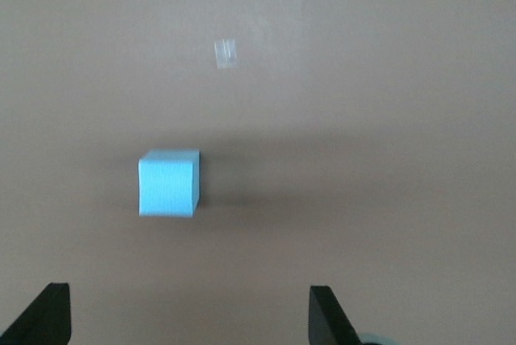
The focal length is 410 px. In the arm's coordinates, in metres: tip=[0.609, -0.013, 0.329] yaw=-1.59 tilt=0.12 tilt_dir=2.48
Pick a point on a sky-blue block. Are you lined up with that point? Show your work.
Sky-blue block: pixel (167, 171)
Where the gripper would land: (228, 139)
Offset right in the image ≈ -0.064 m
Offset up in the image ≈ -0.022 m
Image right, in the arm's axes = (cos(yaw), sin(yaw)) = (cos(-1.59), sin(-1.59)) = (-0.019, -1.000)
Image up, in the arm's axes = (-sin(yaw), cos(yaw)) = (1.000, -0.019)
Move = offset right × image right + offset up × image up = -0.064 × (-0.019, -1.000) + (-0.022) × (1.000, -0.019) = (-0.021, 0.064) m
Target = tip + move = (0.609, -0.013) + (-0.021, 0.064) = (0.588, 0.051) m
Length of the move = √((-0.021)² + 0.064²) = 0.067 m
Lined up (within 0.02 m)? 0.067 ≥ 0.02, so no
